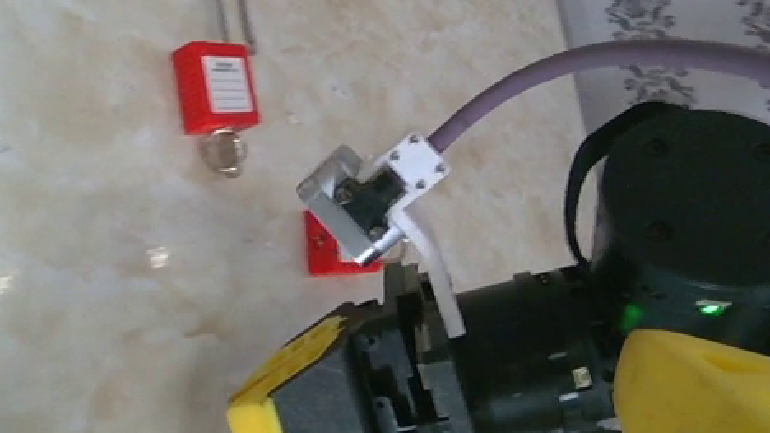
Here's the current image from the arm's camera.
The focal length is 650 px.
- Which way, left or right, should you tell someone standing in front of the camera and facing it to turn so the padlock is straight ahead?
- Right.
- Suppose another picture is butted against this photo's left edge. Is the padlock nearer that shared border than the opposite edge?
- Yes.
